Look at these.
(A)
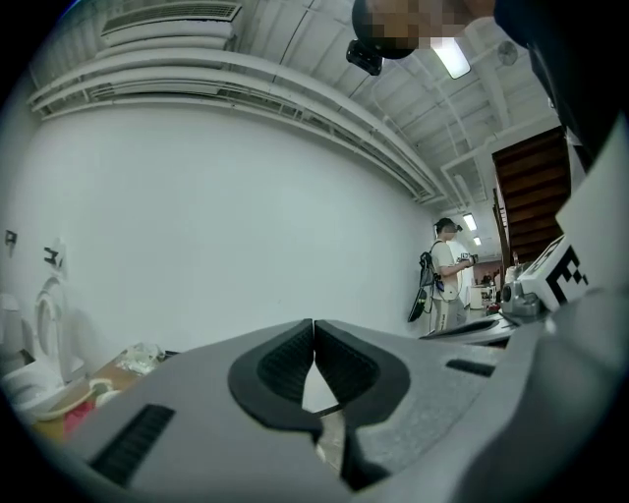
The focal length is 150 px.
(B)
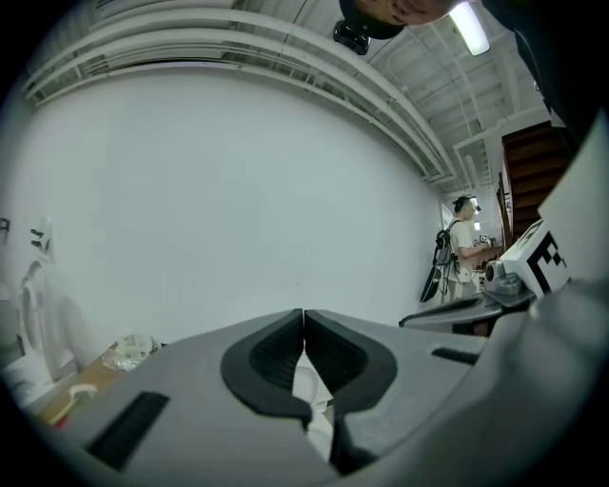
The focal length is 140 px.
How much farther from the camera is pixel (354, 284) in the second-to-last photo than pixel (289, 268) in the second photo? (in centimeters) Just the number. 46.9
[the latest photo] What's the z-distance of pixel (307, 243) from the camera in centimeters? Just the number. 81.9
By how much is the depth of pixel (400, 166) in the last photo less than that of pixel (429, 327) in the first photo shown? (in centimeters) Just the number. 33.1
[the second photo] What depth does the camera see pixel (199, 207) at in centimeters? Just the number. 59.0
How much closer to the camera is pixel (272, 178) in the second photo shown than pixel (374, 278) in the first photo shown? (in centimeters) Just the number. 59.2
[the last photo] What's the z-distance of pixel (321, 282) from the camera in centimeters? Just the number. 82.7
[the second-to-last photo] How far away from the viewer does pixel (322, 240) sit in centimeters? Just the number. 115.8
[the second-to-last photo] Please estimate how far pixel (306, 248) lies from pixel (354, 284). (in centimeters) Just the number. 52.9
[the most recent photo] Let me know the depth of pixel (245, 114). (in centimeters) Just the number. 72.8
